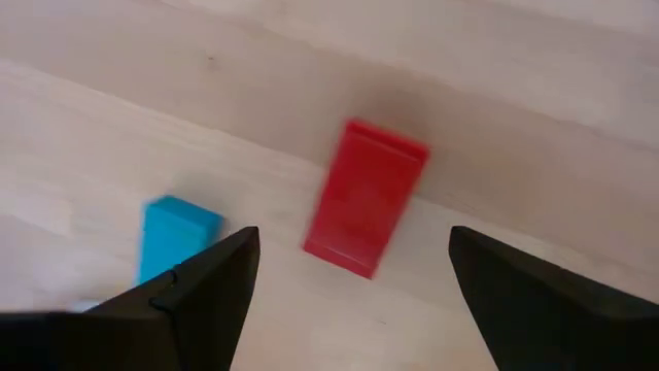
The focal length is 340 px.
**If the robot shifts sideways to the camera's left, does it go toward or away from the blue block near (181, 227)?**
Toward.

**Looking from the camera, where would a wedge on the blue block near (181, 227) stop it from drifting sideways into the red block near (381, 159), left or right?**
Right.

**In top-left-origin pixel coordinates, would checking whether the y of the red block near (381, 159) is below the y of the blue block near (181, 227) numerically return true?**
Yes.

